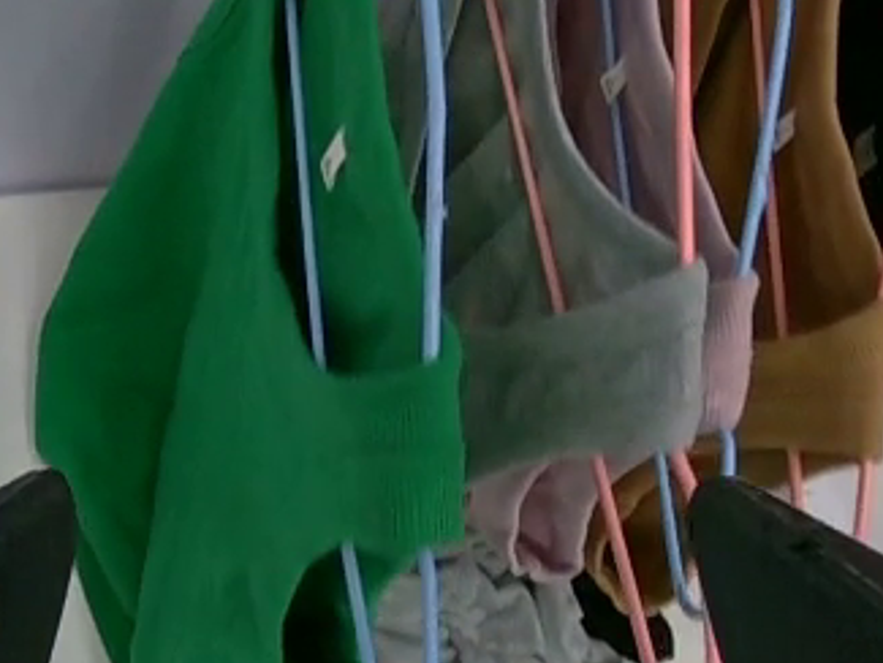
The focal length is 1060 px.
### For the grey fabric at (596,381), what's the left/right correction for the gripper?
Estimate: 59 mm right.

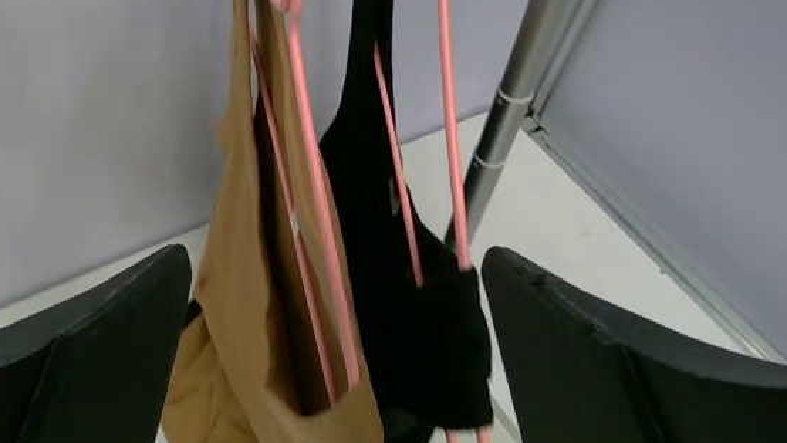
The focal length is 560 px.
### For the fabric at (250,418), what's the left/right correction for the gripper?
Estimate: 76 mm left.

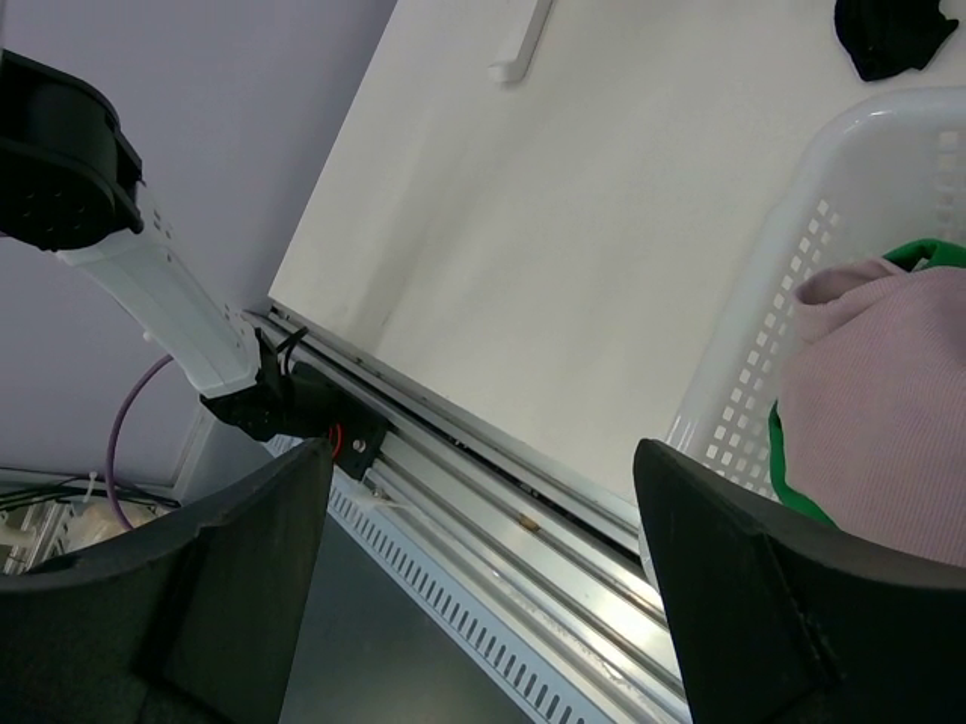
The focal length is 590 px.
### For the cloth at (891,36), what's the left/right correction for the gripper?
Estimate: 251 mm right.

